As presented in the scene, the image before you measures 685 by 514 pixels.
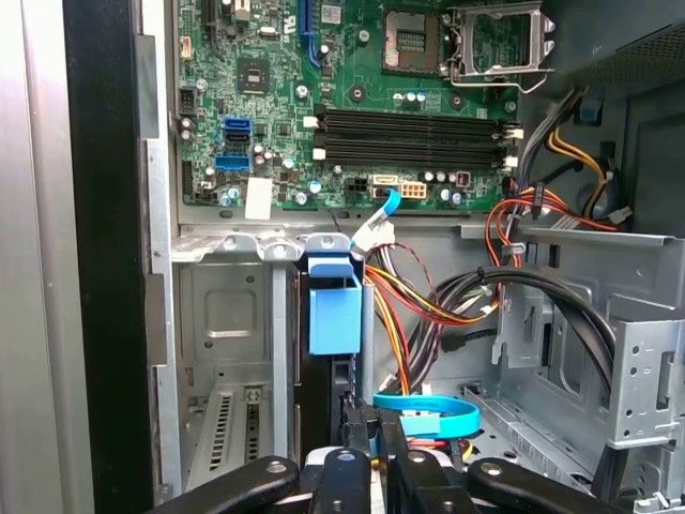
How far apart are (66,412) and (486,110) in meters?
0.377

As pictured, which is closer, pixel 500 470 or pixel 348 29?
pixel 500 470

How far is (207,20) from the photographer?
10.41 inches

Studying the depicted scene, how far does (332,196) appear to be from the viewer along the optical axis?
0.300 m

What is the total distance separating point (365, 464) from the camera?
0.352 feet

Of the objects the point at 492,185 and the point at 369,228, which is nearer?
the point at 369,228

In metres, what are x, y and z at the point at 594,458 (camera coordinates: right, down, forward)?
(0.149, 0.116, 0.248)

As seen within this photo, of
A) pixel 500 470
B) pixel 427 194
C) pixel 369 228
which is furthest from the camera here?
pixel 427 194

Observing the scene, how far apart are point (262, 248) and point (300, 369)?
0.168 ft

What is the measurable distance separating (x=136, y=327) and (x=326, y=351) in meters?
0.069

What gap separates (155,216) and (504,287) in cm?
23.0

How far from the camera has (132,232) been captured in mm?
133

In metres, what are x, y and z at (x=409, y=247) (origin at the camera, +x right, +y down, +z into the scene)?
(0.051, -0.011, 0.326)

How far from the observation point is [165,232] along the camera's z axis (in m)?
0.141

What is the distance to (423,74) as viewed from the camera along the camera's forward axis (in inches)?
11.83

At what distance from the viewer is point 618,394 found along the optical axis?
0.630ft

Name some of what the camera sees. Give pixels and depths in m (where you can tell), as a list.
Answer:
- green board (353, 96): 0.294 m
- disk (331, 304): 0.165 m
- wires (428, 304)

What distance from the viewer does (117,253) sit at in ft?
0.435
